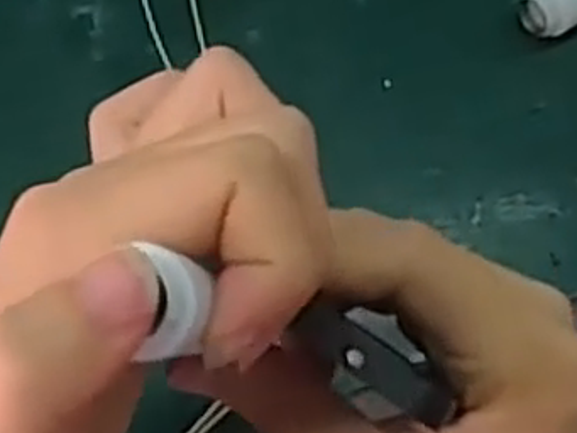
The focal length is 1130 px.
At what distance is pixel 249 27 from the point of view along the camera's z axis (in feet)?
1.311

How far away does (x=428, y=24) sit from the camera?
1.344 feet

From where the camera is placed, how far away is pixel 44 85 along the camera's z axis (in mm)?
378

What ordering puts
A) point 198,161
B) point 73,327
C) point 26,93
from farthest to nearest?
1. point 26,93
2. point 198,161
3. point 73,327

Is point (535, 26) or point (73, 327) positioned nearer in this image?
point (73, 327)

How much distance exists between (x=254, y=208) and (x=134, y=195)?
0.021 meters

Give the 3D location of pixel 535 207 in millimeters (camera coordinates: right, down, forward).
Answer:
(81, -3, 391)

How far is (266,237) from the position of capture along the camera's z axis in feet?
0.645

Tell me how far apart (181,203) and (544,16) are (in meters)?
0.242

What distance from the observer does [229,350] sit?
0.199 metres

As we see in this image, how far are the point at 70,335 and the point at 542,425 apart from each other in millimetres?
115

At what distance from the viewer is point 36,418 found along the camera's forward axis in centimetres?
17.1

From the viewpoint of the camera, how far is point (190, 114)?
0.762 ft

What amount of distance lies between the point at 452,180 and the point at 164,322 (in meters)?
0.220

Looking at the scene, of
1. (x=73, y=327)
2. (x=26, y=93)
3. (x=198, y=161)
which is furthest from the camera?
(x=26, y=93)

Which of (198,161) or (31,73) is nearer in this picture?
(198,161)

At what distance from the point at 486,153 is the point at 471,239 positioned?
0.106 feet

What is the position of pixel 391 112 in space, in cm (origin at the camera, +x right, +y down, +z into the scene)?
(3.5, -3.6, 39.8)

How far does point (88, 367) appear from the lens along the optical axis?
6.83 inches

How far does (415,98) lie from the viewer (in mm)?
400

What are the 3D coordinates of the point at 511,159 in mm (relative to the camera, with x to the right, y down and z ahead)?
(74, -19, 395)

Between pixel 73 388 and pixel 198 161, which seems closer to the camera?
pixel 73 388
